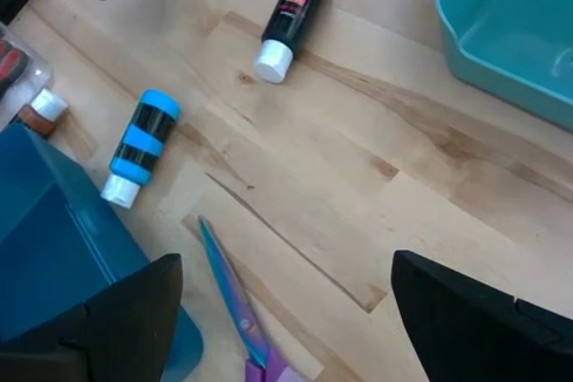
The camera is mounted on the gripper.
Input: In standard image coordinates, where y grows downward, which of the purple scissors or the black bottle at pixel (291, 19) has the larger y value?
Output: The purple scissors
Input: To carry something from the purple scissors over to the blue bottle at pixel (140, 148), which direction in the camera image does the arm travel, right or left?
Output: Left
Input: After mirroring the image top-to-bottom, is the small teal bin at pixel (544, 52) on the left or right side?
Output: Right
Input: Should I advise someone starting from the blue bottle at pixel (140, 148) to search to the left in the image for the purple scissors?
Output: No
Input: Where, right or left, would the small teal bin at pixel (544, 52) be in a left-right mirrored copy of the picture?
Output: Left
